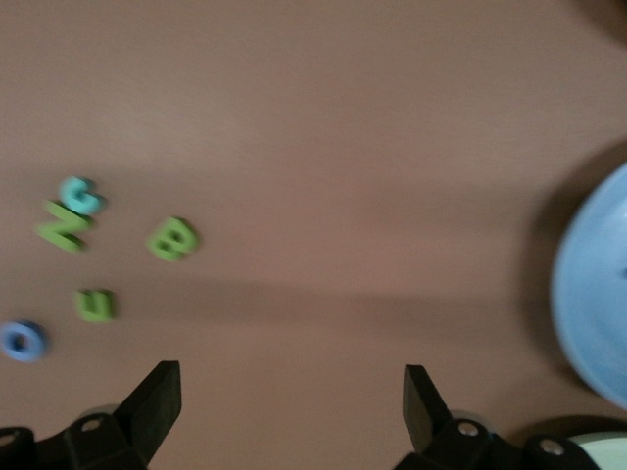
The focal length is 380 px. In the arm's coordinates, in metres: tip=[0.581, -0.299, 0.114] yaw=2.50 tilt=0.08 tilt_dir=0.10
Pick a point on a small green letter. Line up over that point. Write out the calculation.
Small green letter: pixel (174, 240)
Spot straight below the gripper: (312, 300)
Offset right in the image ≈ -0.100 m
Offset up in the image ≈ 0.047 m
Image right, in the arm's axes = (cos(yaw), sin(yaw)) = (cos(2.50), sin(2.50)) = (-0.801, 0.598)
Image up, in the arm's axes = (-sin(yaw), cos(yaw)) = (-0.598, -0.801)
Move = offset right × image right + offset up × image up = -0.100 × (-0.801, 0.598) + 0.047 × (-0.598, -0.801) = (0.052, -0.097) m
Goal = tip + move = (0.581, -0.299) + (0.052, -0.097) = (0.633, -0.396) m
Distance to move = √(0.052² + (-0.097)²) = 0.110 m
Lined up before moving (within 0.02 m)? 0.110 ≥ 0.02, so no
